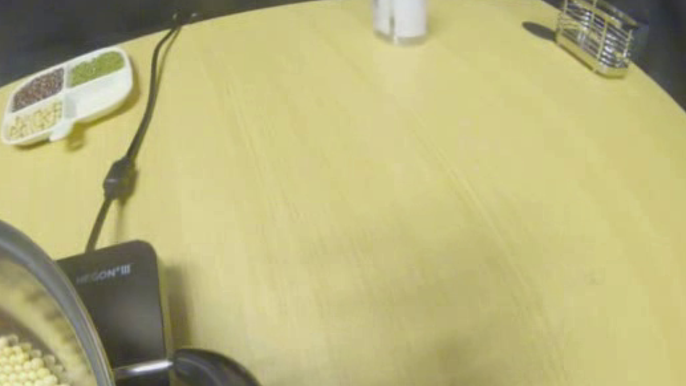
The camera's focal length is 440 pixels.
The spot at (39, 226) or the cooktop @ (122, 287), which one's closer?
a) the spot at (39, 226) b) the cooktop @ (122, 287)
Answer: b
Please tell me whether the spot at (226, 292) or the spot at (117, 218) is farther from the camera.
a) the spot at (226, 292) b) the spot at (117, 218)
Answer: b
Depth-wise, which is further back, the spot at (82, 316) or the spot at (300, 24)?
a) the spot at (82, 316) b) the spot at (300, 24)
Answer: b
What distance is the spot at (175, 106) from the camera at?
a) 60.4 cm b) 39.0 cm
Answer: b
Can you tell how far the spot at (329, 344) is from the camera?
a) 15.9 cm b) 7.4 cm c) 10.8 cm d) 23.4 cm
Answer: d
